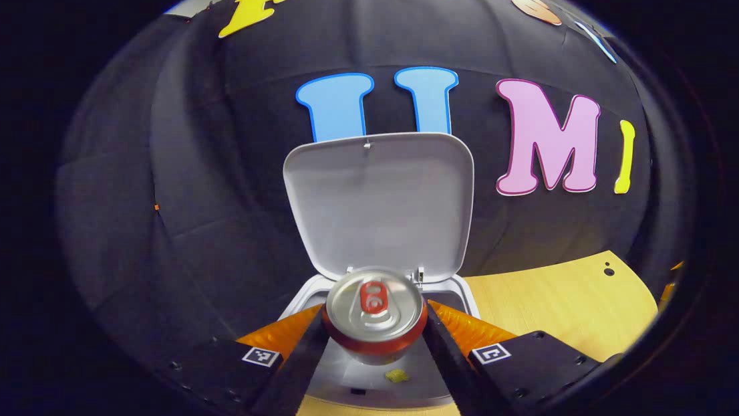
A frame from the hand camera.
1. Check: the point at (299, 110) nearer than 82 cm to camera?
Yes
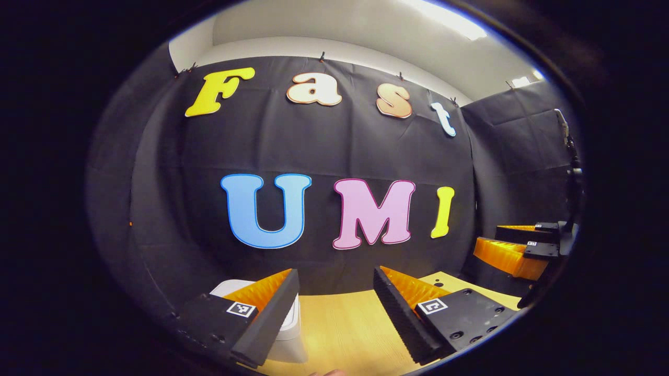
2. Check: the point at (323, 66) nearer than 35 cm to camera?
No
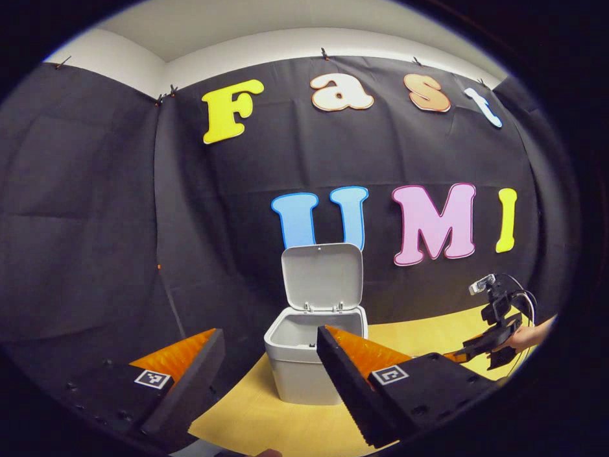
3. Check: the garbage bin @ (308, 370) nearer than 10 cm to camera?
No
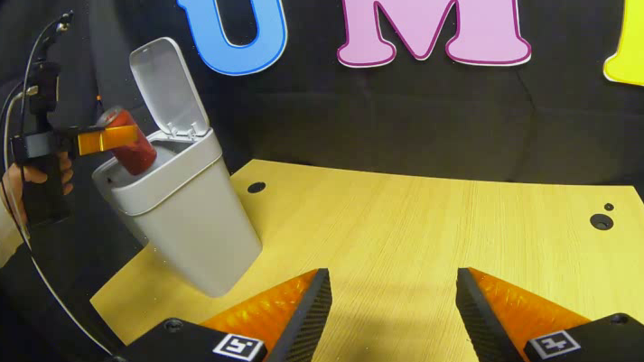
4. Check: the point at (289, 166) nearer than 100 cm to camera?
Yes
